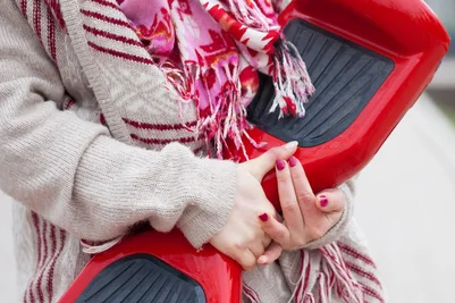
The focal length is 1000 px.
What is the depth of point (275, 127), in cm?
109.8
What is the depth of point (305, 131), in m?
1.085
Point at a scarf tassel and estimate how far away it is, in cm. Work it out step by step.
Position in the image: (289, 81)
Edges: (284, 36), (293, 115)
Apparent span = sqrt((293 - 284)^2 + (115 - 36)^2) = 80 px
Real span ≈ 8.6 cm
Distance from the camera = focal length * real span / apparent span = 1000 * 8.6 / 80 = 107.5 cm
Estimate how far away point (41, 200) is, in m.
1.052
